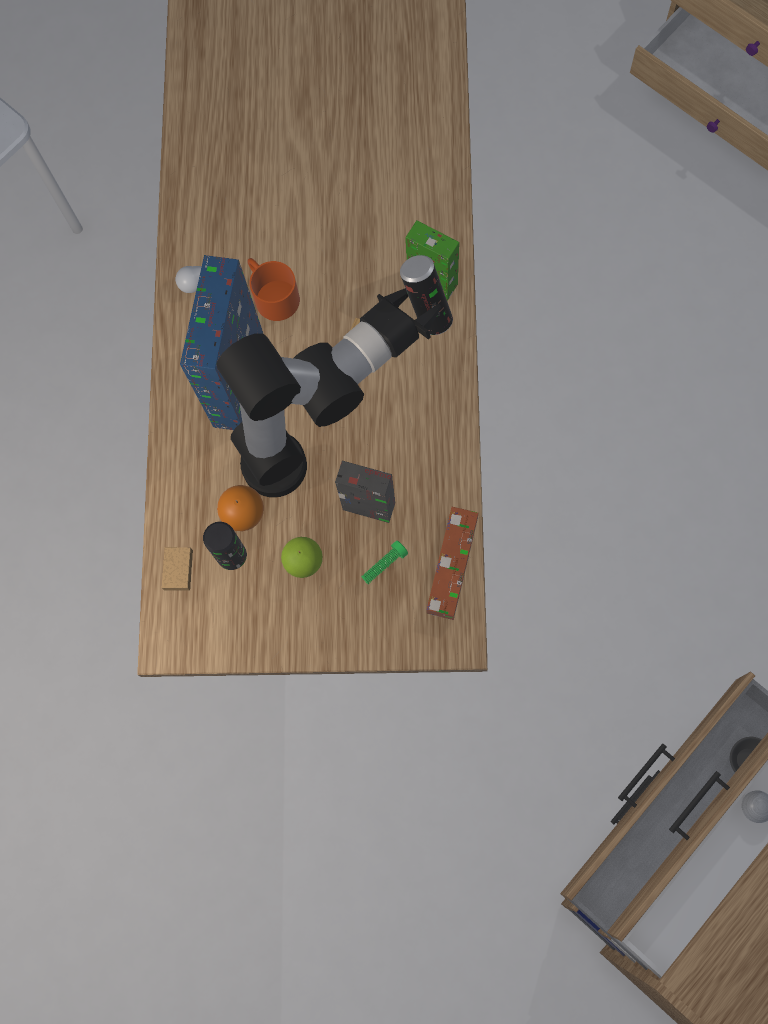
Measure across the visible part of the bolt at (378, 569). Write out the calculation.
True span ≈ 8.7 cm
Opposite edges: (366, 582), (402, 546)
Span in the image = √((402 − 366)² + (582 − 546)²) = 51 px
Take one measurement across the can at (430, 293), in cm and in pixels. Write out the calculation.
True span ≈ 5.0 cm
Opposite edges: (411, 301), (442, 289)
Span in the image = √((442 − 411)² + (301 − 289)²) = 33 px
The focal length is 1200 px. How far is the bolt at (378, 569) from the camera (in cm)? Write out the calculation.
Depth = focal length × true span / span in the image = 1200 × 8.7 / 51 = 204.7 cm
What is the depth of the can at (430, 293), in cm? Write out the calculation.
Depth = focal length × true span / span in the image = 1200 × 5.0 / 33 = 181.8 cm
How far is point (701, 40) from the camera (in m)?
2.969
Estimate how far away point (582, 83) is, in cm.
323.0
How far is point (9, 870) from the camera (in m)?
2.742
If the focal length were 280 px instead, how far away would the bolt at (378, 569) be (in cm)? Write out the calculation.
Depth = focal length × true span / span in the image = 280 × 8.7 / 51 = 47.8 cm
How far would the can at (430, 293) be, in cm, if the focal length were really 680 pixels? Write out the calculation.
Depth = focal length × true span / span in the image = 680 × 5.0 / 33 = 103.0 cm
